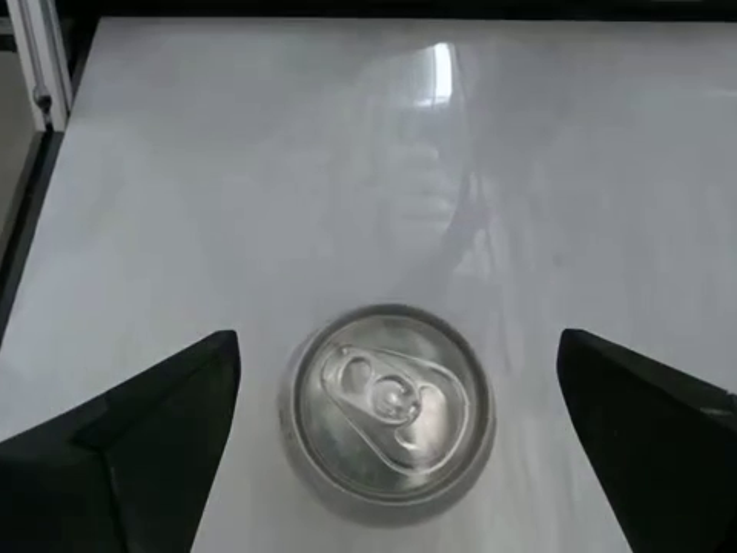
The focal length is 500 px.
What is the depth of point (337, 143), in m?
0.33
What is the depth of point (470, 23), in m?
0.38
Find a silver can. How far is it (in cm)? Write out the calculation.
Pixel: (384, 401)
Opposite edges: (291, 460), (482, 372)
Size in the image = √((482 - 291)² + (460 - 372)²) = 210 px
Physical size ≈ 5.8 cm
Depth = focal length × physical size / size in the image = 500 × 5.8 / 210 = 13.8 cm
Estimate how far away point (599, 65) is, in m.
0.36
